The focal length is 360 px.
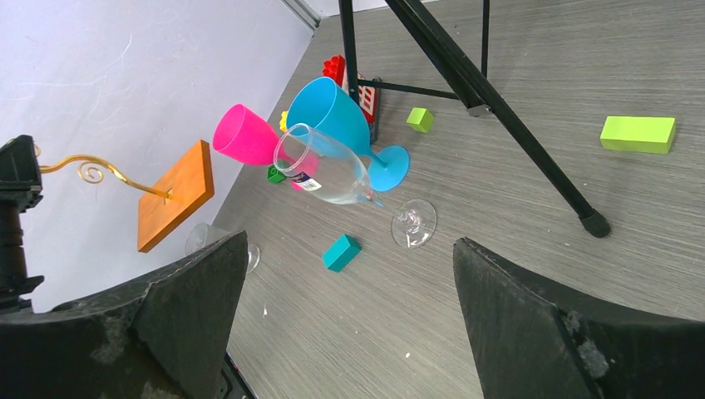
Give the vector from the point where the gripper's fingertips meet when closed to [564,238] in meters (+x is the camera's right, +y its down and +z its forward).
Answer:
(0.209, 0.021, 0.200)

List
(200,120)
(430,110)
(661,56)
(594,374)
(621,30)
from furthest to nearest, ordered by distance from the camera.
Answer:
(200,120) > (430,110) > (621,30) > (661,56) > (594,374)

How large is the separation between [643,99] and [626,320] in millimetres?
394

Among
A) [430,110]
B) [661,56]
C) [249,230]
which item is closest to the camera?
[661,56]

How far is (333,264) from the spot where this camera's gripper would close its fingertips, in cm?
36.6

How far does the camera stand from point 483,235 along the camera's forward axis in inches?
15.93

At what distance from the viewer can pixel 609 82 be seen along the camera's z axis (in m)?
0.38

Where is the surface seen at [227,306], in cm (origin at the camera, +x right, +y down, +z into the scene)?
(-4.6, 3.8, 12.8)

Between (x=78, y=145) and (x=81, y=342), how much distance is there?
2.659ft

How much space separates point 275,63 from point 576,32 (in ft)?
2.22

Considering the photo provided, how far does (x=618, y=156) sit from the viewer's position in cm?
34.6

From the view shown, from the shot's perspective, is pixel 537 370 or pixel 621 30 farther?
pixel 621 30

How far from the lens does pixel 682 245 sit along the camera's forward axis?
29.2 cm

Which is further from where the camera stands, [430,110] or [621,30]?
[430,110]

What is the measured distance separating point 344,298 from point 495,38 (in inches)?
16.54

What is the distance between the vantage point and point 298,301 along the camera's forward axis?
55.3 cm

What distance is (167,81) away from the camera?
2.490 ft

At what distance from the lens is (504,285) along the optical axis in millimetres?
98

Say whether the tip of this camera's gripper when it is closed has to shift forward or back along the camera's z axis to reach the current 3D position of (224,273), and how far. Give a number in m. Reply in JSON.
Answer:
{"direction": "back", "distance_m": 0.024}

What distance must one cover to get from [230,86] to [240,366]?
608 millimetres

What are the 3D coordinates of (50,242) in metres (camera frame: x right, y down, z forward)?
(-0.603, 0.082, 0.704)

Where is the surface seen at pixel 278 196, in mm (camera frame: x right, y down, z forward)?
(-146, -8, 698)

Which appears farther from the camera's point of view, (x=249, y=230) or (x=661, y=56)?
(x=249, y=230)

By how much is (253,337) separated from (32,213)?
1.635 ft

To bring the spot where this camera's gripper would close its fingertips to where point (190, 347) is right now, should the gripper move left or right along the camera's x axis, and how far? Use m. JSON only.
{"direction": "left", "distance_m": 0.043}

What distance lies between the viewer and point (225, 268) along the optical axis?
0.13 m

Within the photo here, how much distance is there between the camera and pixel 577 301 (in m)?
0.08
